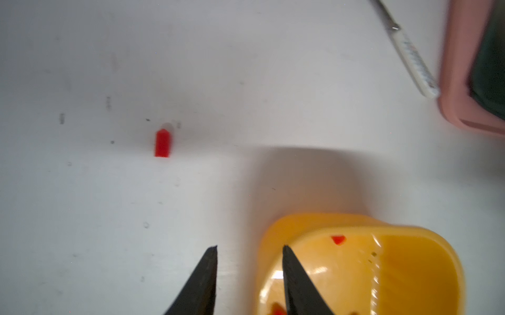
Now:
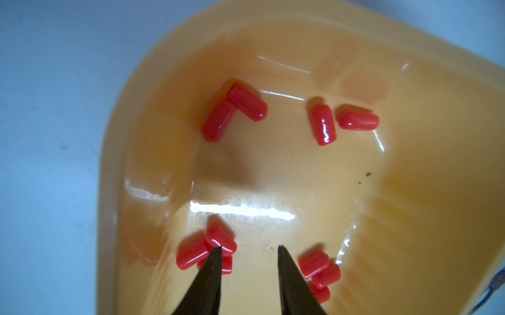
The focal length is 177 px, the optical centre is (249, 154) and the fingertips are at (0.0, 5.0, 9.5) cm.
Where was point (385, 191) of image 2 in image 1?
[387, 264]
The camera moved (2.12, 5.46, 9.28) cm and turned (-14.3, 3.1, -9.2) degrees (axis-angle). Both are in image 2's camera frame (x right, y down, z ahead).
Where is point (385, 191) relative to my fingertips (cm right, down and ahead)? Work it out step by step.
In image 1: (387, 264)
Lens distortion: small
Corrected for the turn = (387, 264) rotated by (14.3, -3.1, 9.2) degrees = (344, 224)
Shift in x = 344 - 385 = -41 px
Pixels from centre = 344 - 249 = 95 px
Depth = (focal length * move right - pixels from centre * move ahead) / shift = (177 * 2.12 - 95 * 9.28) / (-41) = (375.24 - 881.6) / (-41) = -506.36 / (-41) = 12.4 cm
Right of the camera ≈ 9.6 cm
Down from the camera ≈ 2.4 cm
From the fingertips = (right, down, depth) - fingertips = (9.6, 2.4, 12.4) - (0.0, 5.0, 9.5) = (9.6, -2.6, 2.9) cm
Between the fingers? no
